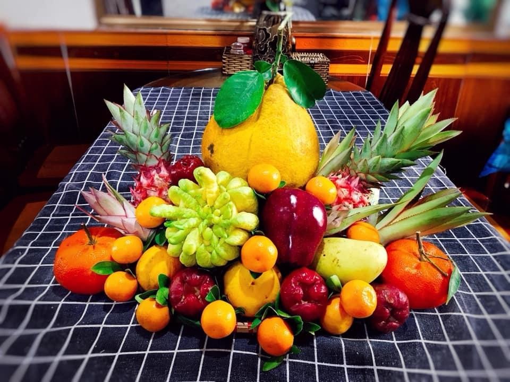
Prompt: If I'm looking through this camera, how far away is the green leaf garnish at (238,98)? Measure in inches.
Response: Close to 26.9 inches.

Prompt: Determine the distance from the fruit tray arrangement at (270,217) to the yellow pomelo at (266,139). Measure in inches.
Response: Around 4.3 inches, point to point.

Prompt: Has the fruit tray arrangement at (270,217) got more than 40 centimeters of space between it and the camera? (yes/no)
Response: Yes.

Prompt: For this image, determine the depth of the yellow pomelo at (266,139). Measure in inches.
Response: Approximately 27.0 inches.

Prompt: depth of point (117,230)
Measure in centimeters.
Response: I'd estimate 73.3 centimeters.

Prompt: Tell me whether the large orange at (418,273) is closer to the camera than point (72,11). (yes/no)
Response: No.

